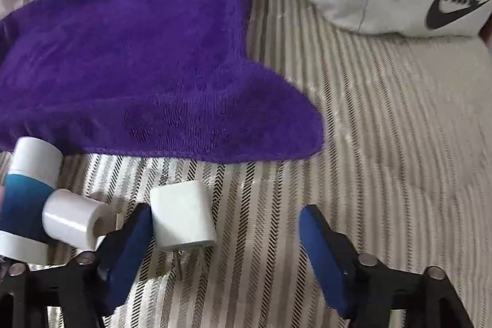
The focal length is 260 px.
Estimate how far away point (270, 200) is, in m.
0.13
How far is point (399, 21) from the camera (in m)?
0.16
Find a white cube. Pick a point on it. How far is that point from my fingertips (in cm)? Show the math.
Where the fingertips would meet: at (229, 211), depth ≈ 12.9 cm
White cube: at (179, 206), depth ≈ 10.9 cm
Ahead = object depth - fingertip depth = 10.9 - 12.9 = -2.0 cm
Right of the fingertips ≈ -2.2 cm
Down from the fingertips ≈ -0.8 cm
Straight-line distance = √(ahead² + right² + down²) = √((-2.0)² + (-2.2)² + (-0.8)²) = 3.1 cm
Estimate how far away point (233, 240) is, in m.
0.12
